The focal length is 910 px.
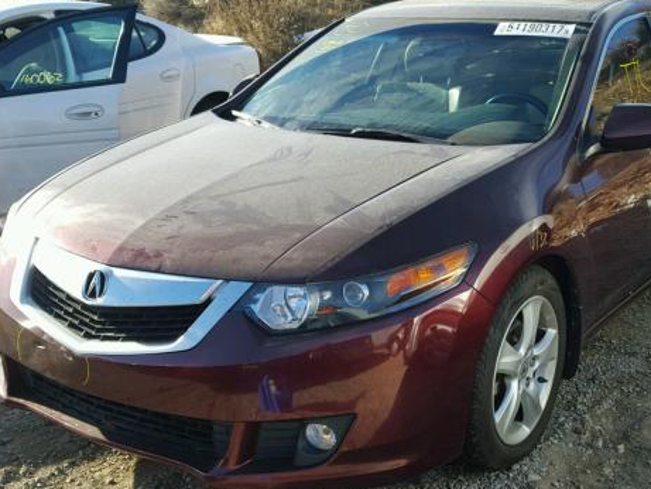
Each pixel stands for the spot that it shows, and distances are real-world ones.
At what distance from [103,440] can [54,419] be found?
261mm

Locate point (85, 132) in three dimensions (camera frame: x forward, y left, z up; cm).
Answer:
(600, 155, 73)

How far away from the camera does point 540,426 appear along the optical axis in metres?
3.35

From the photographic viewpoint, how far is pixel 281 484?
274 cm

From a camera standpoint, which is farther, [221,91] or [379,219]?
[221,91]

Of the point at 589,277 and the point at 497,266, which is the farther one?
the point at 589,277

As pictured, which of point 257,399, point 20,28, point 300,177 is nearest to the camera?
point 257,399

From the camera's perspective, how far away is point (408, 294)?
9.14ft

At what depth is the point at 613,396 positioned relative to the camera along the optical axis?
3836mm

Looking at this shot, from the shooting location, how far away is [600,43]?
384 centimetres

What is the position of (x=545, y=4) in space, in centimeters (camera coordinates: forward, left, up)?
(417, -102, 111)

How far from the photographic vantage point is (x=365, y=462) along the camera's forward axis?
2785 millimetres

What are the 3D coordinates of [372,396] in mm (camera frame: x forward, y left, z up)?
(2714, -139, -451)

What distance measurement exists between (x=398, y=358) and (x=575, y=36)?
6.20 ft

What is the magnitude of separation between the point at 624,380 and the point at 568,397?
13.2 inches

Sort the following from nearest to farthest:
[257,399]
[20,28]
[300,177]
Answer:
[257,399] < [300,177] < [20,28]

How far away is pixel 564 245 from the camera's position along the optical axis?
332 centimetres

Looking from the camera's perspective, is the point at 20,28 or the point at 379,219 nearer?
the point at 379,219

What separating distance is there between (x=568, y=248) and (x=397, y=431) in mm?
1050

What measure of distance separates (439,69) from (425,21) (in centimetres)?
39

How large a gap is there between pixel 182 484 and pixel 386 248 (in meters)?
1.19

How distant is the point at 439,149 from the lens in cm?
348

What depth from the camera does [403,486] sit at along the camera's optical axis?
320cm
